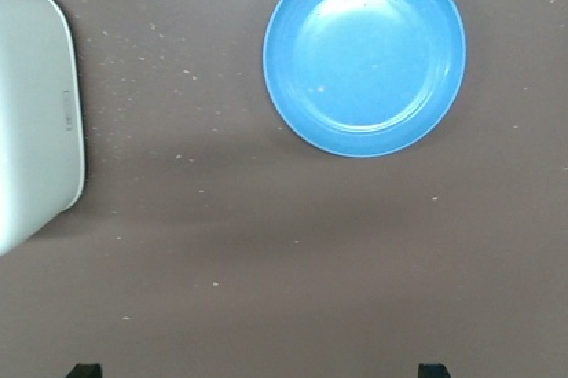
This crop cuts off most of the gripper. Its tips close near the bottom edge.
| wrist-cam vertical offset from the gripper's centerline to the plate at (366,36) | Up by 0.166 metres. |
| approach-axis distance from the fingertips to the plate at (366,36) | 0.385 metres. |
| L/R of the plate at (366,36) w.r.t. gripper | Right. |
